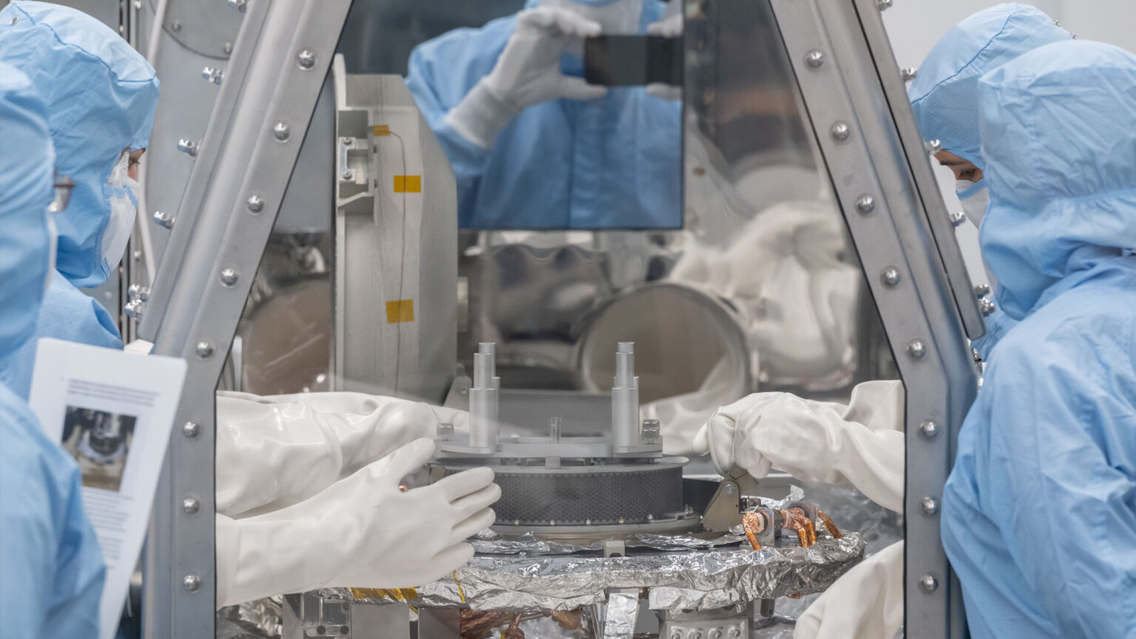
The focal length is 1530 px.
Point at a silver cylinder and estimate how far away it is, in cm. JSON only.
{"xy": [484, 400], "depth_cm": 183.9}
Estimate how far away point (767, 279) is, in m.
2.464
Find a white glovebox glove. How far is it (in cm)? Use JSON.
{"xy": [358, 532], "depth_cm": 157.6}
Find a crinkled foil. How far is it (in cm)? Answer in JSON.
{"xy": [643, 571], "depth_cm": 162.6}
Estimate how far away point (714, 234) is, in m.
2.476
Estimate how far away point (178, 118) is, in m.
2.438
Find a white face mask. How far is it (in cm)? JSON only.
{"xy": [120, 211], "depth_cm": 183.1}
